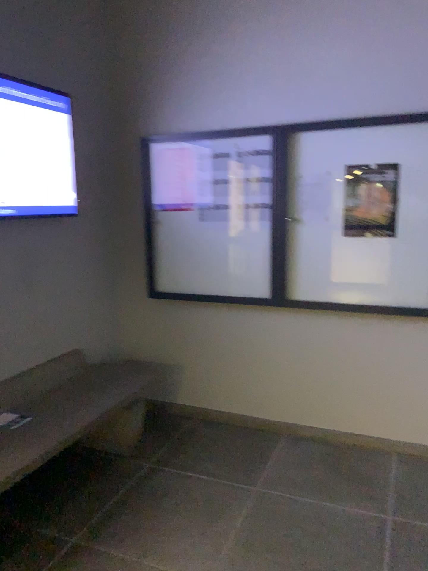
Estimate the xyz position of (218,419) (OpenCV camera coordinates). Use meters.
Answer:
(0.04, 0.99, 3.37)

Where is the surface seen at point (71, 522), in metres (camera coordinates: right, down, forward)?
(-0.69, 1.19, 2.31)

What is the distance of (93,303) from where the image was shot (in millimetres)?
3281

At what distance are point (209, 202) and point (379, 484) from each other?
197 cm

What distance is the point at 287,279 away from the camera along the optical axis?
3.06m

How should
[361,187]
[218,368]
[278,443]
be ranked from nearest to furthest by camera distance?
[361,187]
[278,443]
[218,368]

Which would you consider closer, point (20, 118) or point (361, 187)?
point (20, 118)

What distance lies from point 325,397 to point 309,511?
84 cm

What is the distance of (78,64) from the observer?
9.85 feet

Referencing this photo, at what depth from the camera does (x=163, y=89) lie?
3.20 meters

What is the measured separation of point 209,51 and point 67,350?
212 cm

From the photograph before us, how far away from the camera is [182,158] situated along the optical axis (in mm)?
3225

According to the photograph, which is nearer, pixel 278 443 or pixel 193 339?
pixel 278 443

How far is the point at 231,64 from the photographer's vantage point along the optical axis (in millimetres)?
2990

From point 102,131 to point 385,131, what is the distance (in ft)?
6.09

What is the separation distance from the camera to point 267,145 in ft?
9.75

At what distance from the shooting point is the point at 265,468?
276 cm

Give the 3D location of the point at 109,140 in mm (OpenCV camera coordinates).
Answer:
(-733, -979, 3344)

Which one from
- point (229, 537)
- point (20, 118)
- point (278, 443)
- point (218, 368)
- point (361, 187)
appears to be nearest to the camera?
point (229, 537)

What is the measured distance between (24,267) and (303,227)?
65.8 inches

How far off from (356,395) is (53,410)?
182cm

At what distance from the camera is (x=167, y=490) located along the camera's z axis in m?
2.56
